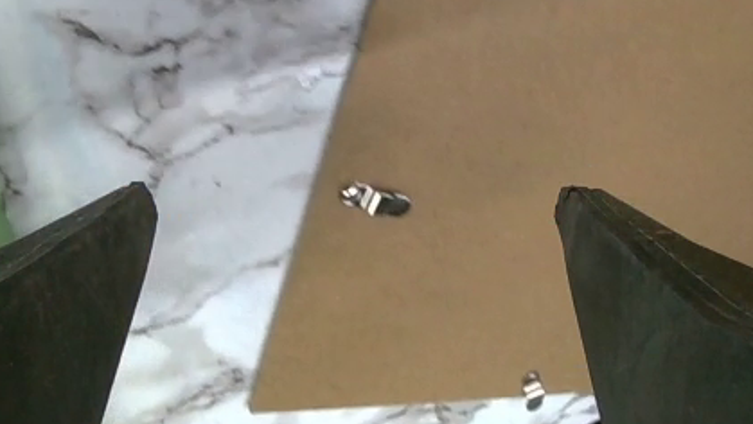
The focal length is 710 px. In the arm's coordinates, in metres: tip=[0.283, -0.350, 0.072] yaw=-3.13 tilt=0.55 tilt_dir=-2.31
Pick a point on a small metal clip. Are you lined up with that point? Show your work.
Small metal clip: at (389, 203)
Spot straight below the gripper: (292, 103)
Error right in the image: about 0.028 m
Error up in the image: about -0.039 m
Image right, in the arm's axes = (cos(yaw), sin(yaw)) = (cos(-3.13), sin(-3.13)) = (-1.000, -0.012)
Image up, in the arm's axes = (-sin(yaw), cos(yaw)) = (0.012, -1.000)
Move = error right * image right + error up * image up = 0.028 * (-1.000, -0.012) + (-0.039) * (0.012, -1.000) = (-0.028, 0.039) m
Goal = tip + move = (0.283, -0.350) + (-0.028, 0.039) = (0.255, -0.311) m
Distance to move = sqrt((-0.028)^2 + 0.039^2) = 0.048 m
Lined up (within 0.02 m)? 0.048 >= 0.02, so no
